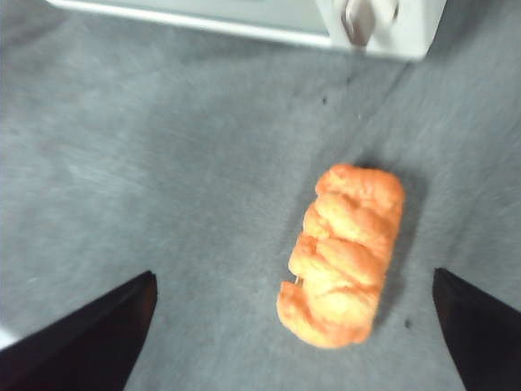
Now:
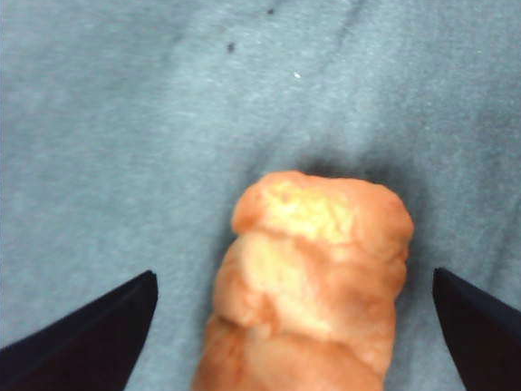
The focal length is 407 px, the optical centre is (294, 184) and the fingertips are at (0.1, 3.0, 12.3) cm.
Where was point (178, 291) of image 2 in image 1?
[285, 228]
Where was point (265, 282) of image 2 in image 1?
[327, 213]
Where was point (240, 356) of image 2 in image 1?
[313, 245]
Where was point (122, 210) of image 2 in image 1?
[260, 184]
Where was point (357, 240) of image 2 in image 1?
[373, 198]
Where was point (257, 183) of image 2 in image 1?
[329, 170]
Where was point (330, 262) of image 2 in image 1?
[359, 207]
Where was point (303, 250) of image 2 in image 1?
[346, 200]
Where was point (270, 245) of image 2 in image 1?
[331, 196]
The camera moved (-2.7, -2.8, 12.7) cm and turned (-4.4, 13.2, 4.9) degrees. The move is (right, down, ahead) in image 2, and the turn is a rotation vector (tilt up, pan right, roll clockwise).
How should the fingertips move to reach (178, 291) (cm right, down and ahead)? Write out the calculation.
Match in image 1: (285, 228)
Lens distortion: small
Corrected for the turn = (285, 228) rotated by (4.4, -13.2, -4.9) degrees = (192, 202)
Shift in y = 202 - 291 = -89 px
Pixels from centre = 202 - 184 = 18 px
Depth = (focal length * move down - pixels from centre * move ahead) / shift = (407 * (-2.8) - 18 * 12.7) / (-89) = (-1139.6 - 228.6) / (-89) = -1368.2 / (-89) = 15.4 cm
Right of the camera = (x - centre x) * depth / focal length = (178 - 294) * 15.4 / 407 = -4.4 cm
Down from the camera = (y - centre y) * depth / focal length = (291 - 184) * 15.4 / 407 = 4.0 cm
From the fingertips = (right, down, depth) - fingertips = (-4.4, 4.0, 15.4) - (0.1, 3.0, 12.3) = (-4.5, 1.0, 3.1) cm
Is that point where the fingertips would close? no
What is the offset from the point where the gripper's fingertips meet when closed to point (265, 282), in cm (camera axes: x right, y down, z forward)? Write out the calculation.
Match in image 1: (327, 213)
Lens distortion: small
Corrected for the turn = (327, 213) rotated by (4.4, -13.2, -4.9) degrees = (234, 183)
Shift in y = 183 - 282 = -99 px
Pixels from centre = 183 - 184 = -1 px
Depth = (focal length * move down - pixels from centre * move ahead) / shift = (407 * (-2.8) - (-1) * 12.7) / (-99) = (-1139.6 - (-12.7)) / (-99) = -1126.9 / (-99) = 11.4 cm
Right of the camera = (x - centre x) * depth / focal length = (265 - 294) * 11.4 / 407 = -0.8 cm
Down from the camera = (y - centre y) * depth / focal length = (282 - 184) * 11.4 / 407 = 2.7 cm
From the fingertips = (right, down, depth) - fingertips = (-0.8, 2.7, 11.4) - (0.1, 3.0, 12.3) = (-0.9, -0.3, -0.9) cm
Is that point where the fingertips would close? yes
